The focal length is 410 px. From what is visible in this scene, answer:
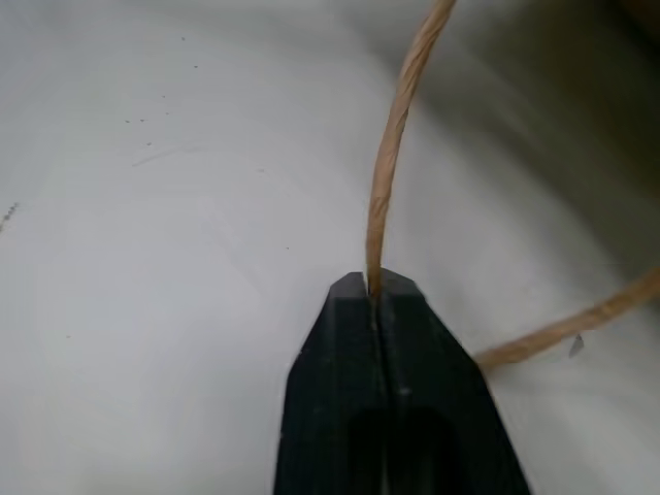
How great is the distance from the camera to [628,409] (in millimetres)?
94

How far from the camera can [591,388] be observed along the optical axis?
95 mm

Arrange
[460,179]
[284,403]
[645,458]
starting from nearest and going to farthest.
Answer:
[284,403] → [645,458] → [460,179]

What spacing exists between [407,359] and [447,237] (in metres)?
0.055

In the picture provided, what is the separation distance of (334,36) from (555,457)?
0.474 ft

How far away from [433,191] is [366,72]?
5.1 centimetres

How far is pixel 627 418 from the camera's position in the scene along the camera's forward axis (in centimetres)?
9.3

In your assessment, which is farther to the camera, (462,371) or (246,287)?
(246,287)

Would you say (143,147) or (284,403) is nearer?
(284,403)

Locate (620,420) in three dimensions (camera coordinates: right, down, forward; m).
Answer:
(0.067, 0.039, 0.093)

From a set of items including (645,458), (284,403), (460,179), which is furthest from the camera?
(460,179)

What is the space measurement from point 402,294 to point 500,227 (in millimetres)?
53

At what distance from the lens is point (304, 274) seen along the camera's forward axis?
0.348ft

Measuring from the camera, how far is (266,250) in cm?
11.0

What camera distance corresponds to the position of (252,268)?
4.23 inches

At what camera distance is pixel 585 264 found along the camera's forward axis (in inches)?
4.42

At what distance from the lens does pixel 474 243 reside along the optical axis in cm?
11.3

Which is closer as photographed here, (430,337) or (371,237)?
(430,337)

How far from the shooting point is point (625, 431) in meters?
0.092

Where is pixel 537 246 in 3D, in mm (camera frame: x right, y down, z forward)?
(59, -1, 114)

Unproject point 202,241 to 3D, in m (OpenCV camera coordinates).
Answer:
(-0.034, -0.002, 0.111)

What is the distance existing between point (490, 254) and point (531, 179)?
3.3cm

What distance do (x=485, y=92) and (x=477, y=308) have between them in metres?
0.080
